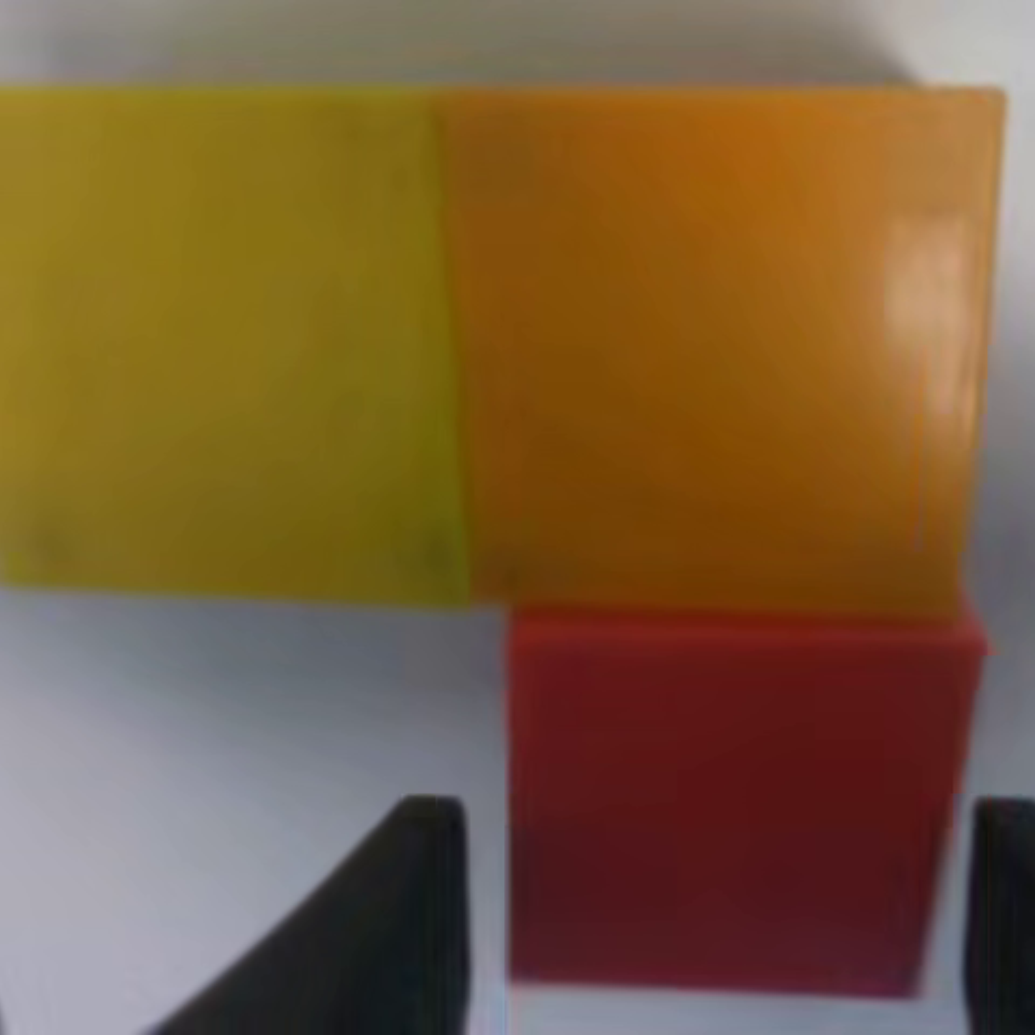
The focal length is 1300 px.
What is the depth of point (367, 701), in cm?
16.3
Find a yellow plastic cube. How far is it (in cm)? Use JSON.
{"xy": [214, 335], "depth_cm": 11.1}
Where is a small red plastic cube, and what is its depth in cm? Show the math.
Pixel: (738, 803)
Edge pixels: (511, 804), (953, 808)
Size in pixels = sqrt((953 - 511)^2 + (808 - 804)^2) = 442 px
Real size: about 4.1 cm
Depth = focal length * real size / size in pixels = 1300 * 4.1 / 442 = 12.1 cm
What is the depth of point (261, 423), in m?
0.113
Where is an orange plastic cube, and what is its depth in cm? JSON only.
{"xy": [721, 346], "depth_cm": 10.8}
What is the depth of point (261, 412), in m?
0.113
